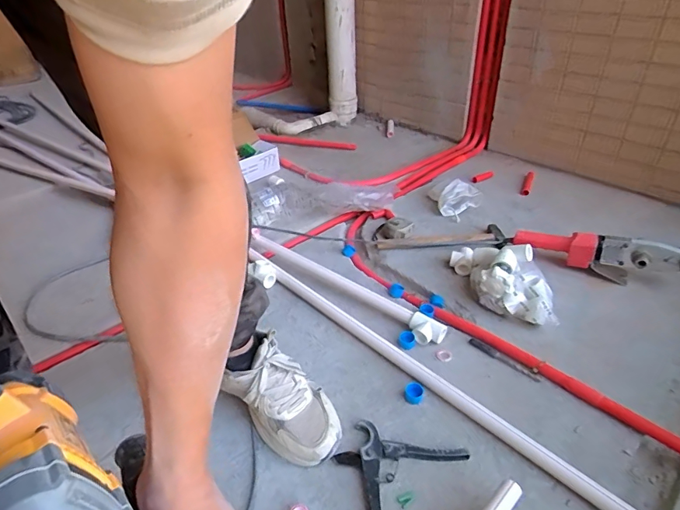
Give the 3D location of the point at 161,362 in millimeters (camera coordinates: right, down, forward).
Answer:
(-125, 76, 311)

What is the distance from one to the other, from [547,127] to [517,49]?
256mm

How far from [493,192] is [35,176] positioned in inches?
55.41

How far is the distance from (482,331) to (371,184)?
0.621 m

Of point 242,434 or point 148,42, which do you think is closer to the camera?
point 148,42

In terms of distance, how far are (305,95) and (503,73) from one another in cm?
96.1

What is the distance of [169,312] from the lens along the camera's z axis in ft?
0.989

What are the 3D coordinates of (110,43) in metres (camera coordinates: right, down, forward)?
(-0.104, -0.096, 0.201)

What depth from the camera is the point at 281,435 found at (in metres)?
0.636

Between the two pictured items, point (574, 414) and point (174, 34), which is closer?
point (174, 34)

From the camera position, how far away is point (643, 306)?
86.9 cm

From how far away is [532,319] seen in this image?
833 mm

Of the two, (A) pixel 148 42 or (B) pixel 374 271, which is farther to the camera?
(B) pixel 374 271

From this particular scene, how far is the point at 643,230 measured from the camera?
3.911 feet

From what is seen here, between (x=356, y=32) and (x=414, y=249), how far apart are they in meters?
1.041

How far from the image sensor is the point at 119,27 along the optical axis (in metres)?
0.196

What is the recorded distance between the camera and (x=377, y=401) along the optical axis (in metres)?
0.734

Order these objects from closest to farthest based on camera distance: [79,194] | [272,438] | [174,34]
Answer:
[174,34] → [272,438] → [79,194]

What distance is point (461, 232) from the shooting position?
114.1 cm

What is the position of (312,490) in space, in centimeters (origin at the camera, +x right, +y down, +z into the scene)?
(-3.8, 32.6, 61.4)

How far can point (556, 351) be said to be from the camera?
786 millimetres

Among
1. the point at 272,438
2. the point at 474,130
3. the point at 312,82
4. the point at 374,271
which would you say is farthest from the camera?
the point at 312,82

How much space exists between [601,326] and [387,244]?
0.485 meters
